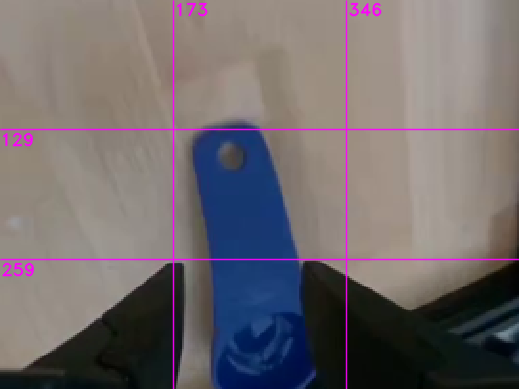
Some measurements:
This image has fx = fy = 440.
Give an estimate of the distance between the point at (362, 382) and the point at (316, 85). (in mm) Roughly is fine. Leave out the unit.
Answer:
125
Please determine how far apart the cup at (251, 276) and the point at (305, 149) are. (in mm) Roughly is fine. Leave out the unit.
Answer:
56
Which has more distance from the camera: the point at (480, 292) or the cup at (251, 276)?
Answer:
point at (480, 292)
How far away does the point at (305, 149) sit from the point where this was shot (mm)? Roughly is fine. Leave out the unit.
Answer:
187
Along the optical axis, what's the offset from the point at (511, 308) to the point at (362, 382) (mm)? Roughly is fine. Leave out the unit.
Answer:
-174
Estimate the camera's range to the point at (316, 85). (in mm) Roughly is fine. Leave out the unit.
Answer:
177
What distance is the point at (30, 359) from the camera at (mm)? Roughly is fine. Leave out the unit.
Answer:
175
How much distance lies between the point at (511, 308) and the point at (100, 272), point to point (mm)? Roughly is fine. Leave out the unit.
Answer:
212
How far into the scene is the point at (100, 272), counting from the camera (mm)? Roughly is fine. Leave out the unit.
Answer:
173
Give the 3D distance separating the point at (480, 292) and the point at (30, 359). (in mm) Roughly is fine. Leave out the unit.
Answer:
227
